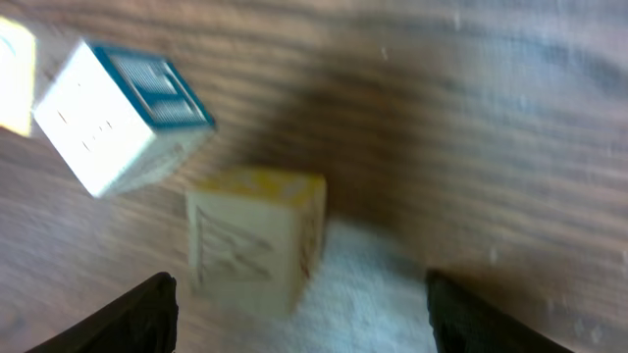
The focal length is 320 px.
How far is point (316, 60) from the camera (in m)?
0.094
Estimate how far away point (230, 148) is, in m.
0.108
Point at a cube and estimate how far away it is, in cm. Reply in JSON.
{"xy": [256, 206], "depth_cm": 7.4}
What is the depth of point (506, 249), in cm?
8.9
